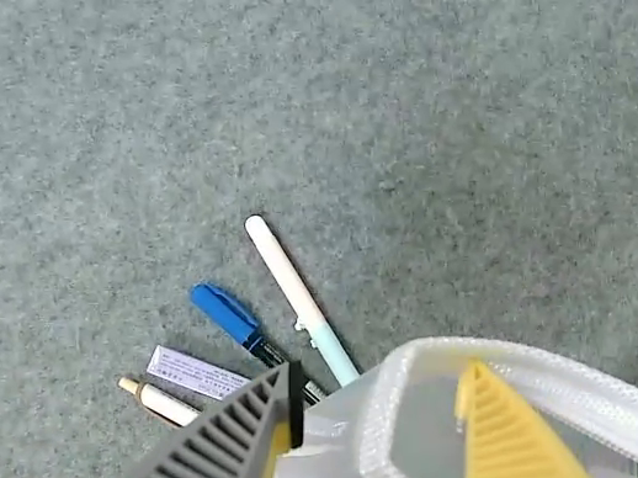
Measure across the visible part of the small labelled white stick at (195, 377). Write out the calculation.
Real size ~ 1.6 cm
Edges: (191, 390), (202, 361)
Size in pixels = sqrt((202 - 191)**2 + (390 - 361)**2) = 31 px
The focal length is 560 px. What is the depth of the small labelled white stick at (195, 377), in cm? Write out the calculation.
Depth = focal length * real size / size in pixels = 560 * 1.6 / 31 = 28.9 cm
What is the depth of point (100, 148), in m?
0.309
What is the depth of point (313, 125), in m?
0.316
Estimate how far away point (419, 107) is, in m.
0.320
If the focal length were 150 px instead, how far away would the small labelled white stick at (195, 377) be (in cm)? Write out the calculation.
Depth = focal length * real size / size in pixels = 150 * 1.6 / 31 = 7.7 cm
